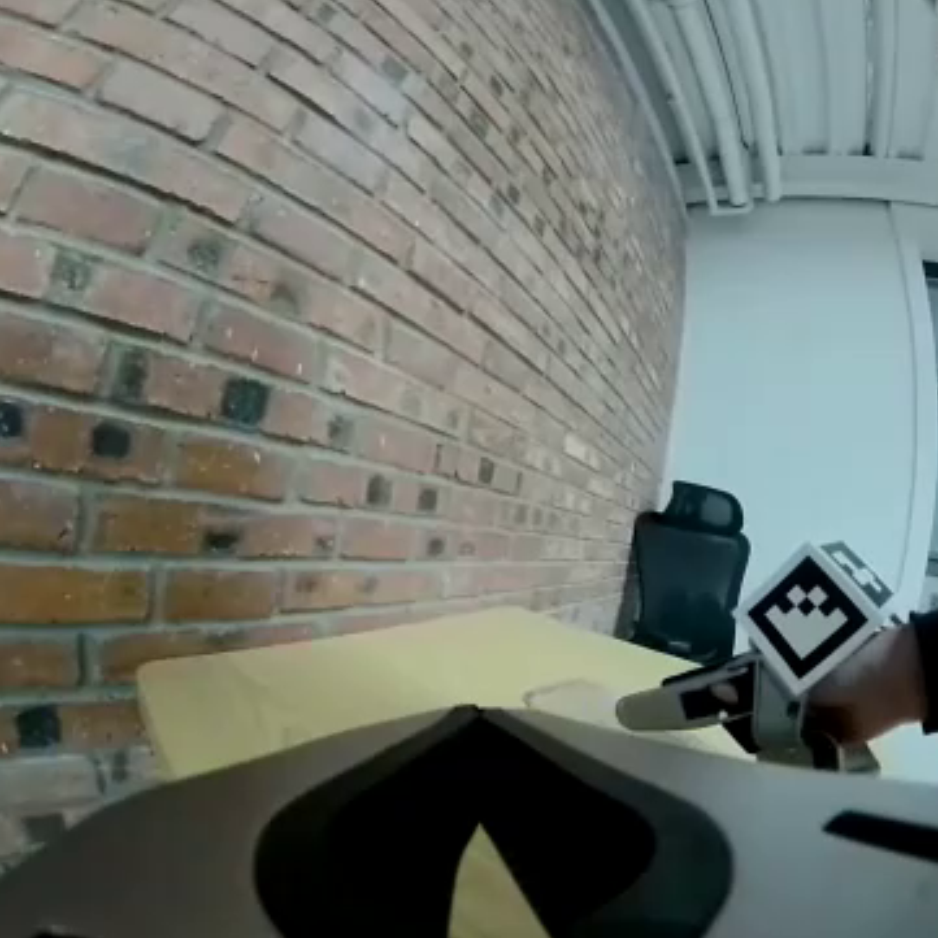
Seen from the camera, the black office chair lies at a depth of 139.6 centimetres.
